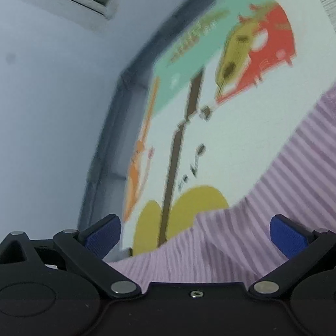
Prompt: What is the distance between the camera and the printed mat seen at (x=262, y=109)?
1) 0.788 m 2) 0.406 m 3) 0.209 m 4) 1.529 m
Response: 3

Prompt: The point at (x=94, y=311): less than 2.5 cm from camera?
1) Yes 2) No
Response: 2

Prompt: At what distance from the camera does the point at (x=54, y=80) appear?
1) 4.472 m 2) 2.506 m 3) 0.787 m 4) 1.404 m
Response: 4

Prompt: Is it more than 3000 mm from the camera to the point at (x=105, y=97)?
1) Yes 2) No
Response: 2

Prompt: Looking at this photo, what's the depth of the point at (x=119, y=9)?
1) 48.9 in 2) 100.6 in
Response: 1

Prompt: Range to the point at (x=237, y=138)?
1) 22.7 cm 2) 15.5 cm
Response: 1

